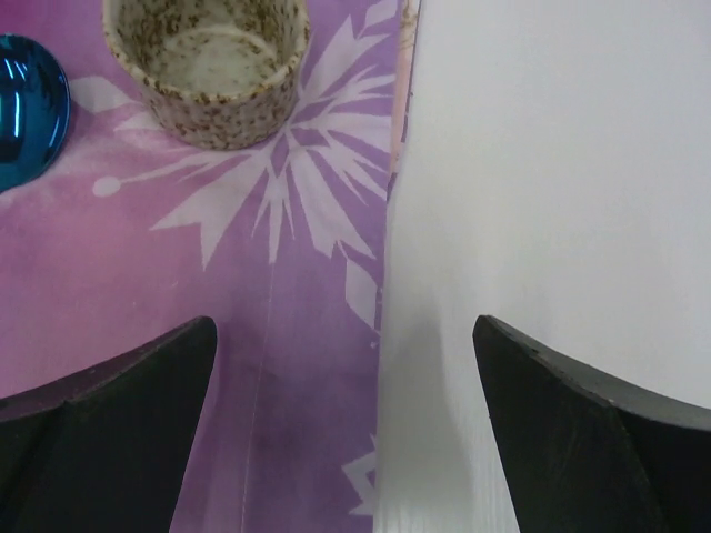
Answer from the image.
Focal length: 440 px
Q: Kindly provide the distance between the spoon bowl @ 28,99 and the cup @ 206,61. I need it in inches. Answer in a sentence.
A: Going straight from the spoon bowl @ 28,99 to the cup @ 206,61 covers 2.7 inches.
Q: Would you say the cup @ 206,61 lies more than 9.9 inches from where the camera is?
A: Nope
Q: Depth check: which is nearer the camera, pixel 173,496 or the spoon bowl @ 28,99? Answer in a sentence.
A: When pixel 173,496 and the spoon bowl @ 28,99 are compared by distance to the camera, the closer is pixel 173,496.
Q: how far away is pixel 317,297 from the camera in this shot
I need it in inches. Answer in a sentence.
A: The distance between the lens and pixel 317,297 is 6.7 inches.
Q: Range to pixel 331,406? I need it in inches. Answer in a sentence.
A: In this image, the depth of pixel 331,406 is roughly 6.2 inches.
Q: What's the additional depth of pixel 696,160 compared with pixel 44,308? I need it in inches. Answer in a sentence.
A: Behind pixel 44,308, at a greater camera distance, sits pixel 696,160, by 3.0 inches.
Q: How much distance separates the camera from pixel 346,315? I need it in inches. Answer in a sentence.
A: The estimated depth of pixel 346,315 from the camera is 6.7 inches.
